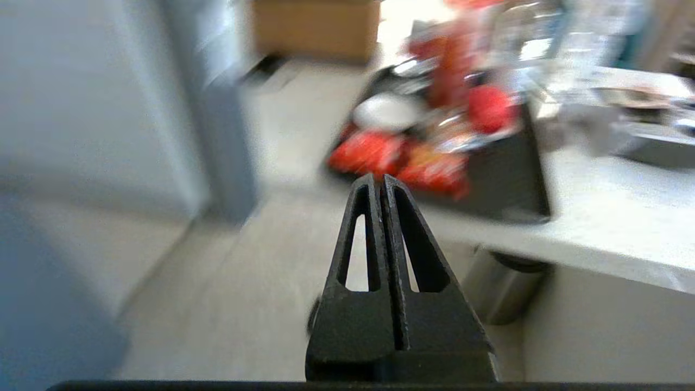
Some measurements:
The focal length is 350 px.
**Do you think point 380,163 or point 390,123 is closer to the camera?**
Comparing point 380,163 with point 390,123, the nearer to the camera is point 380,163.

**Compute the depth of the red snack packets @ 395,158 in camera coordinates.**
From the viewpoint of this photo, the red snack packets @ 395,158 are 508 millimeters away.

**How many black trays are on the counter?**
There is one black tray on the counter.

**Given 900 millimeters, is point 403,153 nearer the camera than that? Write 1 for yes and 0 for no.**
1

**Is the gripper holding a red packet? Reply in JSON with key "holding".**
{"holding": false}

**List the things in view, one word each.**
gripper, tray, packets, counter, bin, floor, box

**Tell me if point 443,150 is beyond 200 millimeters from the camera. Write 1 for yes and 0 for no.**
1

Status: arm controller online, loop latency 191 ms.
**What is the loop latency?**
It's 191 ms.

